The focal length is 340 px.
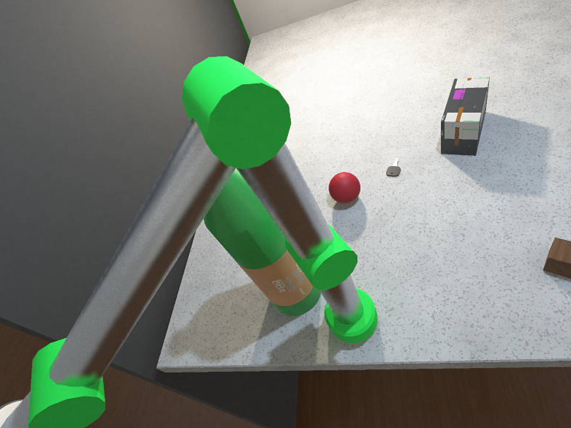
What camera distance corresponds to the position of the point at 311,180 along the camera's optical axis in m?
0.73

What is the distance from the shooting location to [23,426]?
29.5 cm

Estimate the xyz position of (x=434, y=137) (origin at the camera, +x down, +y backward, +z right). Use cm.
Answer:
(-15.5, -68.4, 30.1)

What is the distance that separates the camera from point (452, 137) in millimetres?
612

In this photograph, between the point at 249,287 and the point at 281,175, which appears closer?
the point at 281,175

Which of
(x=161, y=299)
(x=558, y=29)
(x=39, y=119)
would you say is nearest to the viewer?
(x=39, y=119)

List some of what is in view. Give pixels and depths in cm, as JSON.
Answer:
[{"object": "box", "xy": [464, 116], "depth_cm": 58.3}, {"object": "ball", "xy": [344, 187], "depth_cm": 61.2}, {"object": "bottle", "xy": [259, 247], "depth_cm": 40.4}, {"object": "key", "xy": [393, 170], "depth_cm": 66.3}]

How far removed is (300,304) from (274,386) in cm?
71.3

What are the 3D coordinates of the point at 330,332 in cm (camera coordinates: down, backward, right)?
(17.9, -51.2, 6.7)

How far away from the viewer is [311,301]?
0.54 m

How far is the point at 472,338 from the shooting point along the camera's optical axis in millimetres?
444

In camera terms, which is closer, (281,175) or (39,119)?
(281,175)

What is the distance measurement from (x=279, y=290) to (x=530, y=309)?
1.082ft

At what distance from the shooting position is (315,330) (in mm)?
522

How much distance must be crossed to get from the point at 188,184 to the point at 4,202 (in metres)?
0.34

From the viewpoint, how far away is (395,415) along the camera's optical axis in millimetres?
1141

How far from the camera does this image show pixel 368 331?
47.3 cm

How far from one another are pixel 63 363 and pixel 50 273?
8.94 inches
